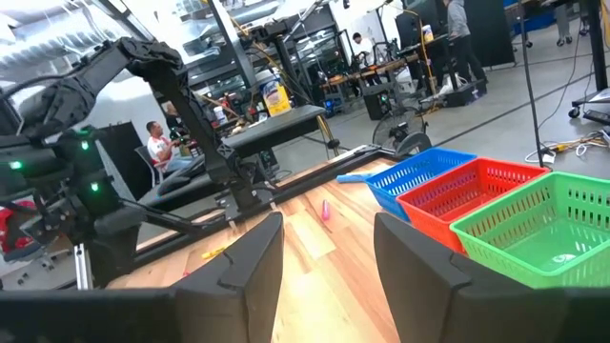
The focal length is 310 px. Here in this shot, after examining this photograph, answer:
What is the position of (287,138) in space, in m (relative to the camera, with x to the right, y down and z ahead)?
(-0.051, -0.122, 1.068)

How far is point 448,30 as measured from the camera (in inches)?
166.01

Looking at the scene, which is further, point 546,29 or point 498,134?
point 546,29

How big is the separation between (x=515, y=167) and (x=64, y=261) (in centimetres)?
598.2

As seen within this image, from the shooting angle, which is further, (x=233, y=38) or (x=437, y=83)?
(x=437, y=83)

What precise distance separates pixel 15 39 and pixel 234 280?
517.2 centimetres

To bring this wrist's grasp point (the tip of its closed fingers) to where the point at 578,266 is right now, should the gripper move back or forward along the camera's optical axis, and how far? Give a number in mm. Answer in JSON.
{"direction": "forward", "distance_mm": 129}

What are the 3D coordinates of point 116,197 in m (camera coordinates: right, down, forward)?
(-0.271, 0.035, 0.447)

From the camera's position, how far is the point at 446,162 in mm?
538

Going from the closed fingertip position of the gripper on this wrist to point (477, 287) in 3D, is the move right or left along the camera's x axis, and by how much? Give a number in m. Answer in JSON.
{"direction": "right", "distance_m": 0.023}

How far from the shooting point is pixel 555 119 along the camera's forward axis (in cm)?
277.7

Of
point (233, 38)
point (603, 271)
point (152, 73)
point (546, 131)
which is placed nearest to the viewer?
point (603, 271)

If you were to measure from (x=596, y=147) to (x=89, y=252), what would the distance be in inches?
113.98

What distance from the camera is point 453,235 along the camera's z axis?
1.143 feet

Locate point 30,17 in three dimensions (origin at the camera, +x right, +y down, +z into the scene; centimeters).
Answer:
(-317.0, -182.5, 356.8)

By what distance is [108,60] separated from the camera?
1.623 feet

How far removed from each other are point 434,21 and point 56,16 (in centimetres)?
483.5

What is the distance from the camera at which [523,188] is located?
1.143ft

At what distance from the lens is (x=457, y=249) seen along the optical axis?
1.182 ft

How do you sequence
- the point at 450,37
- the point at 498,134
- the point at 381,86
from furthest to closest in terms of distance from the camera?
the point at 381,86
the point at 450,37
the point at 498,134

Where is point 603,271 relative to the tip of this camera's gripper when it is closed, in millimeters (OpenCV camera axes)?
(233, 60, 137)

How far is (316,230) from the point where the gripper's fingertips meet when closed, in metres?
0.466

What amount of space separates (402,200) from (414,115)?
2.826 metres

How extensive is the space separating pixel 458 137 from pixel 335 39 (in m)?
2.580

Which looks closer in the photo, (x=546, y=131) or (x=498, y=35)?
(x=546, y=131)

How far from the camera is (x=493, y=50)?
16.163ft

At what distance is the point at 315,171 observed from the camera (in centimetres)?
86.3
